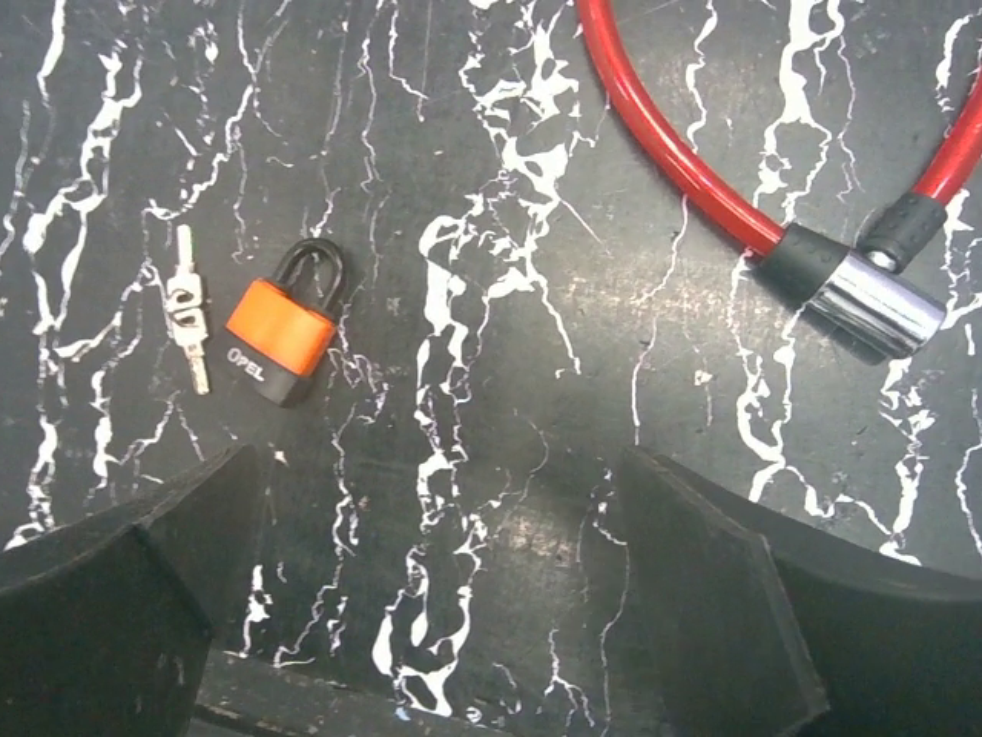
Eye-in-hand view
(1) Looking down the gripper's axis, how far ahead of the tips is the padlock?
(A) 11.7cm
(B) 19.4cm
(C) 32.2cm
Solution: A
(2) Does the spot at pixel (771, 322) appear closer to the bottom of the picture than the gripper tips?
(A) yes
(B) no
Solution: B
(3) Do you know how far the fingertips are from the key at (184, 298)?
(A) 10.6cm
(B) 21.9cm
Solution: B
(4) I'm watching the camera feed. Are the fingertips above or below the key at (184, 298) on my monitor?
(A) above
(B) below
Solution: B
